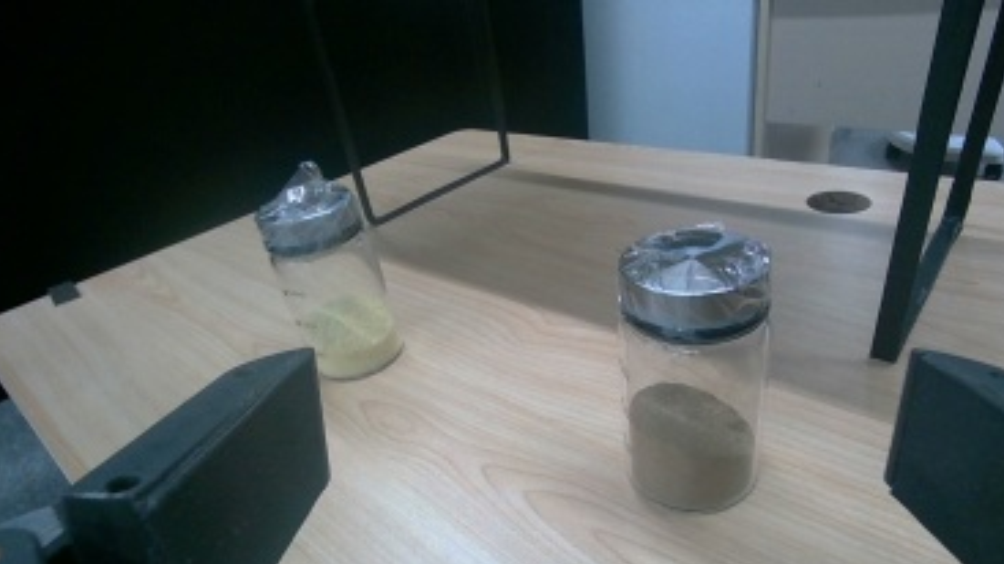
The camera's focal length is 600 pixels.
Is the yellow jar at pixel <324, 280> nearer the camera than the brown jar at pixel <690, 370>, or is it the reverse?
Answer: The brown jar
How long is the brown jar at pixel <690, 370>, as best you can tell? Report lengths in cm.
Answer: 12.5 cm
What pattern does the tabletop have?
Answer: The tabletop has a light wood-grain pattern.
I'd like to know the width of the brown jar at pixel <690, 370>. Report lengths in cm.
Answer: 5.6 cm
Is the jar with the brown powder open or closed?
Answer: Closed with a lid
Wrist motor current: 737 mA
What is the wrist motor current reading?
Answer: 737 mA
What is the length of the yellow jar at pixel <324, 280> at its widest or tallest, whichever is longer? Report lengths in cm.
Answer: 13.1 cm
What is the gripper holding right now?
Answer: The gripper isn't holding anything; its jaws are apart.
